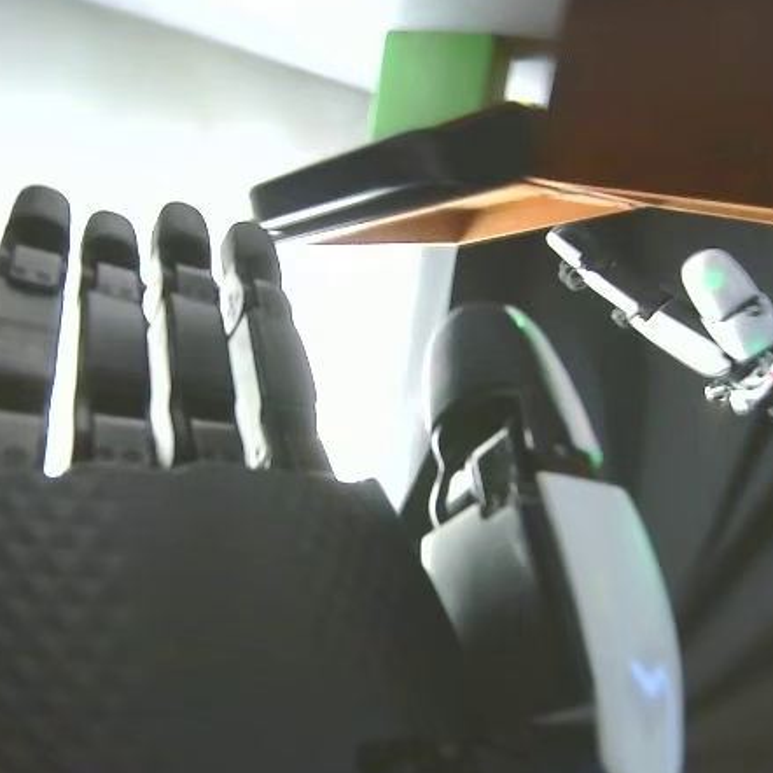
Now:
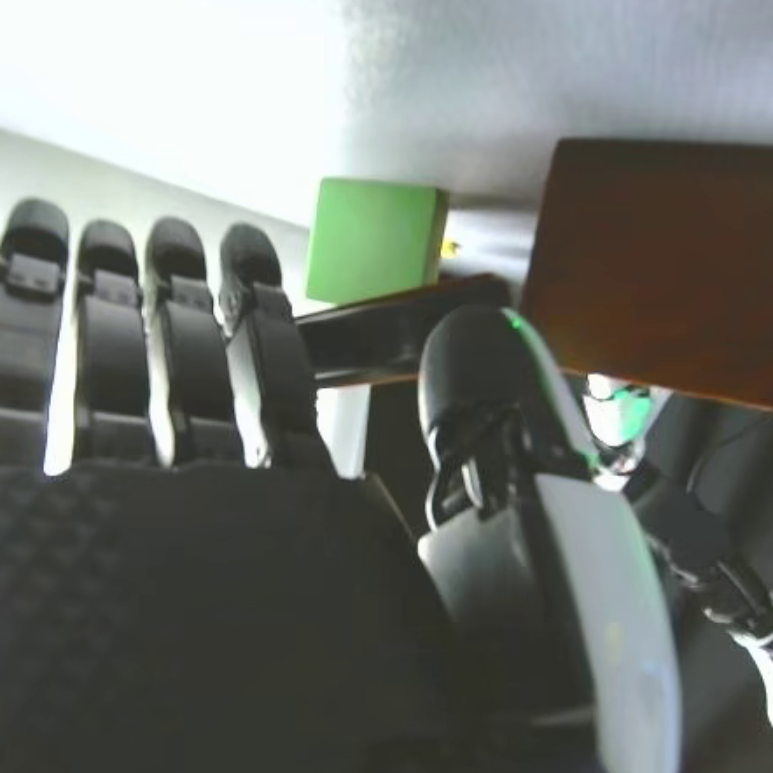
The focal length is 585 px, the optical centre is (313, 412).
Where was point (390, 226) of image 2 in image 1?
[450, 76]
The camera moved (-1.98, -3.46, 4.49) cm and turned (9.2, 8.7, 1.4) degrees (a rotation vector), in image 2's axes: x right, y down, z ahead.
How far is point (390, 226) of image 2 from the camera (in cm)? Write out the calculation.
In image 1: (450, 76)
Lens distortion: small
With the camera's turn undone = (450, 76) rotated by (-9.2, -8.7, -1.4) degrees = (346, 195)
Parallax in x = 346 - 390 = -44 px
Pixels from centre = 346 - 313 = 33 px
Depth = (focal length * move right - pixels from centre * move ahead) / parallax = (585 * (-1.98) - 33 * 4.49) / (-44) = (-1158.3 - 148.17) / (-44) = -1306.47 / (-44) = 29.7 cm
